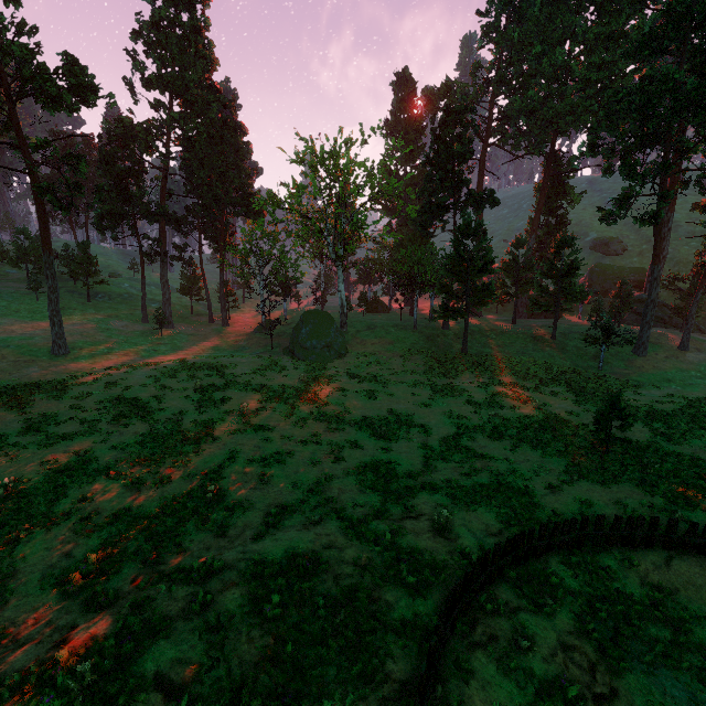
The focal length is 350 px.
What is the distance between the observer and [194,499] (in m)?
14.3

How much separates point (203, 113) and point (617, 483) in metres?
55.5

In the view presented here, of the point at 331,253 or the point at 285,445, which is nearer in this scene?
the point at 285,445

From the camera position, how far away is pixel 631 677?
30.9ft

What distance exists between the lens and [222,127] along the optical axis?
4381cm

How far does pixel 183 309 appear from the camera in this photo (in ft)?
193

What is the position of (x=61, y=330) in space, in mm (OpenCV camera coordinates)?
(-27328, -2118, 33062)

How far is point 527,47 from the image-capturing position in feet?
158

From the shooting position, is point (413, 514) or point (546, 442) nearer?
point (413, 514)

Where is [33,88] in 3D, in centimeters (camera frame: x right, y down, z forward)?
(-2348, -1942, 2595)

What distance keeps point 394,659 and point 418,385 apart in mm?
23828

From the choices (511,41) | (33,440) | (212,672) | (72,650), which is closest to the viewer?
(212,672)

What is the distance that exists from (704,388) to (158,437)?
134 feet

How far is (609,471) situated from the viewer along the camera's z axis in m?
17.5

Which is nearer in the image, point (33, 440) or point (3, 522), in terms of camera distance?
point (3, 522)

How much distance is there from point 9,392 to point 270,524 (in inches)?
976

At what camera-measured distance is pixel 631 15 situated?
42.6 meters

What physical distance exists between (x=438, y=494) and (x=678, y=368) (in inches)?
1295

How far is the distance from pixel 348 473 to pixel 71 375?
26194 mm

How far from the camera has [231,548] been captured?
36.6ft

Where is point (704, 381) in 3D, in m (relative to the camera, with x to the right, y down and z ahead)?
(30.68, 2.46, 30.83)

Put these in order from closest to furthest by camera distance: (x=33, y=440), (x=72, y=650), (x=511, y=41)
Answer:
(x=72, y=650) < (x=33, y=440) < (x=511, y=41)

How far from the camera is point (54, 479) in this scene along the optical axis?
1514 centimetres
